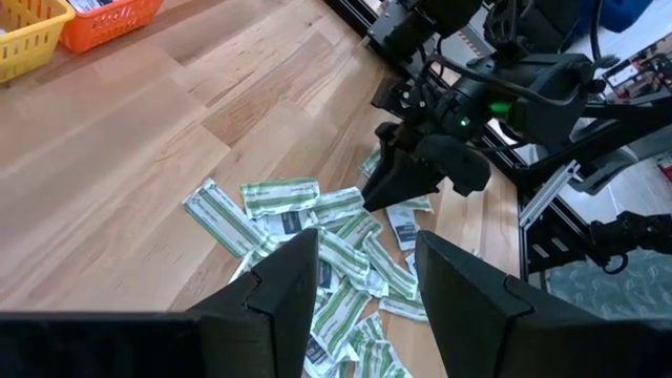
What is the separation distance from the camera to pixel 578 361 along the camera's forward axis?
4.4 cm

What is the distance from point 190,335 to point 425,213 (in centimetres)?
45.9

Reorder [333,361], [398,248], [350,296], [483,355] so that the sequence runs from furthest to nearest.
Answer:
[398,248] → [350,296] → [333,361] → [483,355]

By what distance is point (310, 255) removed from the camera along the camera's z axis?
0.288ft

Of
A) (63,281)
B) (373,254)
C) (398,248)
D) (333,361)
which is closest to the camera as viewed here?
(63,281)

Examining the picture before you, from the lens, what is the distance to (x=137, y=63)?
1.045ft

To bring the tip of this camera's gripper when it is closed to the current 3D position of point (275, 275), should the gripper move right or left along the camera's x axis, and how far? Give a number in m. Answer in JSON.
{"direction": "left", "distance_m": 0.024}

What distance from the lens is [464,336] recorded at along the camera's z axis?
74 mm

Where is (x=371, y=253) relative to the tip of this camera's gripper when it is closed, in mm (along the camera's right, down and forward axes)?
(26, 48, 263)

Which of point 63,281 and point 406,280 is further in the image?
point 406,280

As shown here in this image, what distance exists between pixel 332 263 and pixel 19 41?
0.949ft

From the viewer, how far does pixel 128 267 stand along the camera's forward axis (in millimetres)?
240

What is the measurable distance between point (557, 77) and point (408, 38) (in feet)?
1.13

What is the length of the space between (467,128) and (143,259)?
31.7cm

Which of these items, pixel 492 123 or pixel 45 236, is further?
pixel 492 123

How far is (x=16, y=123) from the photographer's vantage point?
24.0 cm

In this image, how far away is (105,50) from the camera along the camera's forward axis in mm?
305

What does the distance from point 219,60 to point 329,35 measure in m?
0.23

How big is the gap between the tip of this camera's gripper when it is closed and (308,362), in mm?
210

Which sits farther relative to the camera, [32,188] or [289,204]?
[289,204]

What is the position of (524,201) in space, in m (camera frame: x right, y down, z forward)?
(0.370, 0.018, 0.672)

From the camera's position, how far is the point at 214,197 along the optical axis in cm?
30.2

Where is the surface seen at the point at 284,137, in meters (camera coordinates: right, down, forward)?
(-0.061, -0.062, 0.385)

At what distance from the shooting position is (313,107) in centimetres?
43.8

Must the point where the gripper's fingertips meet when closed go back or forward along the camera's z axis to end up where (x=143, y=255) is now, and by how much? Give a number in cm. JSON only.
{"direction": "forward", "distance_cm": 13.9}

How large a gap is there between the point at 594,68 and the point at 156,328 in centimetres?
36.9

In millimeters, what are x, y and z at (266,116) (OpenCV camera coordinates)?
(-81, -86, 383)
